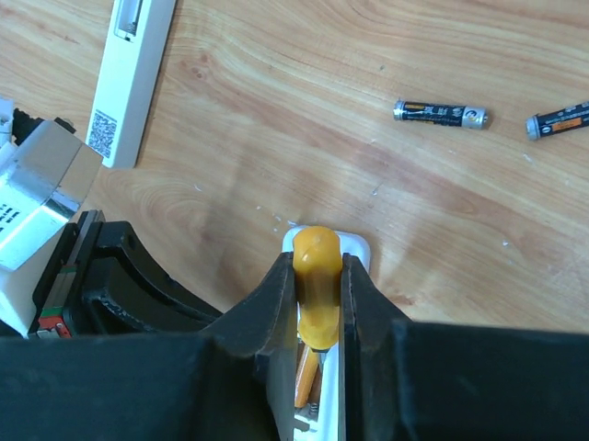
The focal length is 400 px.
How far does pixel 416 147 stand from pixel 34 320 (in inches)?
7.22

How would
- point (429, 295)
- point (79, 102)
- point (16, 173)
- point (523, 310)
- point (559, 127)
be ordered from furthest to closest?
point (79, 102) → point (429, 295) → point (523, 310) → point (559, 127) → point (16, 173)

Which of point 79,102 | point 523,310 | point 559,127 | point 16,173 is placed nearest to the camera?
point 16,173

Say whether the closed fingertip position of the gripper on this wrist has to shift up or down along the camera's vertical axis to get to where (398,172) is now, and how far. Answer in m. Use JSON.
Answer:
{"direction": "up", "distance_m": 0.042}

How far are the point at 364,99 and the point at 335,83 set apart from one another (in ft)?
0.066

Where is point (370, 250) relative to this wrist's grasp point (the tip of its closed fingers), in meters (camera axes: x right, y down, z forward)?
(0.039, -0.001, 0.065)

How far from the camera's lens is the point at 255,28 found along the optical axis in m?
0.238

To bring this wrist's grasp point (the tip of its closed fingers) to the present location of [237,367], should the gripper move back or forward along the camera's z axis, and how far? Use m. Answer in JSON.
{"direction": "back", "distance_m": 0.104}

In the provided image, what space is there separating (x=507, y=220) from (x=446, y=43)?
0.293ft

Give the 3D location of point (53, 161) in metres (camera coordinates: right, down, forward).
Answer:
(-0.080, -0.020, 0.135)

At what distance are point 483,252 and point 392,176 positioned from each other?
0.058m

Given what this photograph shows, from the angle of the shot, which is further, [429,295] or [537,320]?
[429,295]

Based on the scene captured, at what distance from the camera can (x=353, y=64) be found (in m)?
0.209

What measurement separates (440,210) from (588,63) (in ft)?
0.285

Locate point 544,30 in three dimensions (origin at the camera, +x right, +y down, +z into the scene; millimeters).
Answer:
(108, -82, 163)

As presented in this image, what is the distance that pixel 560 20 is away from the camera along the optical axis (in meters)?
0.160

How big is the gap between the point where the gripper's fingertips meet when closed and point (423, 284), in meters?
0.084

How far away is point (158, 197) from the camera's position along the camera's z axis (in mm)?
295

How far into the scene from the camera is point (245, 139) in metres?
0.250

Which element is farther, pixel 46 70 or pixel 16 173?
pixel 46 70

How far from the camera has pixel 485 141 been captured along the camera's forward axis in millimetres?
180

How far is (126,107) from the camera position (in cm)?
27.4

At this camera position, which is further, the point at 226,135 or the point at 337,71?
the point at 226,135

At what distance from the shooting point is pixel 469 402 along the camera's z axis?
0.030m

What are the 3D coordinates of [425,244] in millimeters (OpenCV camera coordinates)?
(67, 12, 198)

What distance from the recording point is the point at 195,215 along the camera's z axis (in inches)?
10.92

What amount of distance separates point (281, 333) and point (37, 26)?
1.308 ft
